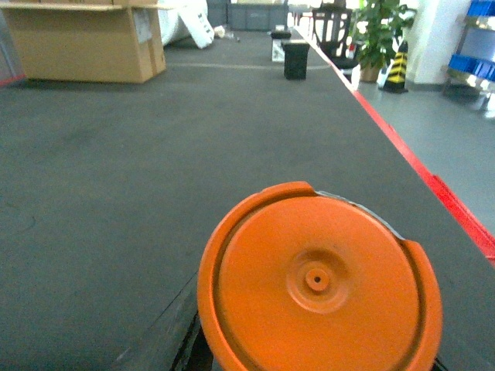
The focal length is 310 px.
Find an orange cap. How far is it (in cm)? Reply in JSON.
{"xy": [310, 285], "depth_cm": 6.5}
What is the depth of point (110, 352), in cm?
30.7
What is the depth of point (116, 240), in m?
0.434
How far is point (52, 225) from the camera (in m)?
0.459
